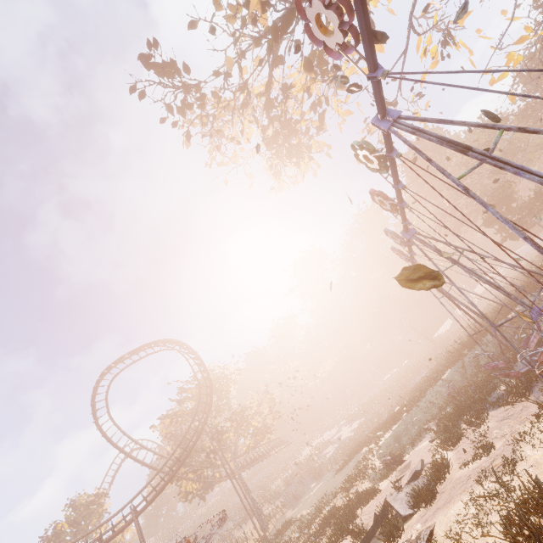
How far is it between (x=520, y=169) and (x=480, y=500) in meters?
7.27

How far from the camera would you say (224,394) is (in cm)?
3616

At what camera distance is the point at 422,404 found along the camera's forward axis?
18.9m

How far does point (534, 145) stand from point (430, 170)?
1429cm

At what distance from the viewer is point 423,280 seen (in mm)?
2121

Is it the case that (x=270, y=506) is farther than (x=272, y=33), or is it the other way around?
(x=270, y=506)

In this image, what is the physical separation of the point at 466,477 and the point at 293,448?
6870 centimetres

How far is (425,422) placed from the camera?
17531 mm

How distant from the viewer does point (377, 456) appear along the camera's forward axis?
17.5 m

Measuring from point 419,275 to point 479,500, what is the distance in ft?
25.1

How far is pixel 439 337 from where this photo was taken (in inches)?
2795

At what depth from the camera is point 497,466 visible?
23.0 feet

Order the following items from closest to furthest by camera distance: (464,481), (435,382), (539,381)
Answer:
1. (464,481)
2. (539,381)
3. (435,382)

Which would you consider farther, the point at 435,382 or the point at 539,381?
the point at 435,382

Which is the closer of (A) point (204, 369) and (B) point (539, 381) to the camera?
(B) point (539, 381)

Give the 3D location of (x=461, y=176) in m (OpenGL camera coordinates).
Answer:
(3.01, 1.50, -4.30)

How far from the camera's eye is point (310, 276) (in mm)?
78000

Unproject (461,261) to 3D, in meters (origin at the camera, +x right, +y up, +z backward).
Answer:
(53.84, 2.76, -76.75)

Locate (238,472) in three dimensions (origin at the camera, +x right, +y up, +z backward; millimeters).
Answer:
(-4083, -25082, -33938)

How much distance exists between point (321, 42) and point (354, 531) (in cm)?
1566

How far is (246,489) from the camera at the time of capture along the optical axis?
109ft

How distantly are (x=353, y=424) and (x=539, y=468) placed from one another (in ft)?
159

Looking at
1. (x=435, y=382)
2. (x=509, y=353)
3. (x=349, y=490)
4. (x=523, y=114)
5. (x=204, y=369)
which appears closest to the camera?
(x=509, y=353)
